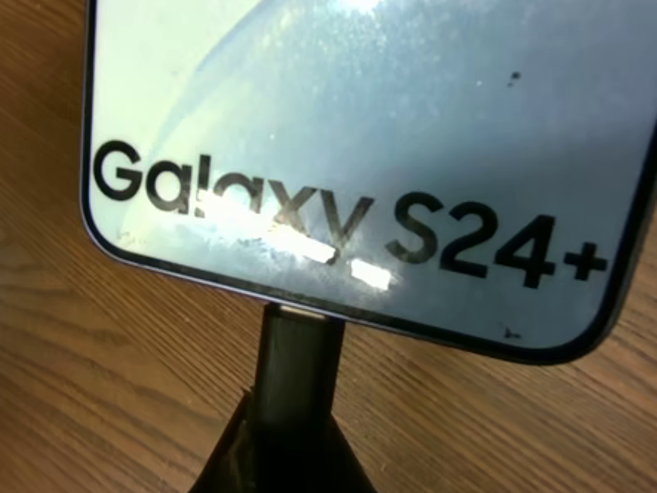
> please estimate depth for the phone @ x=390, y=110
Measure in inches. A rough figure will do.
2
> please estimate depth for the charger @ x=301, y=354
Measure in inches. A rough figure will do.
3
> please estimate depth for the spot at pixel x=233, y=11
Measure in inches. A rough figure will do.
2
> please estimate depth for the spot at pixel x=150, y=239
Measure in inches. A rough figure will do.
3
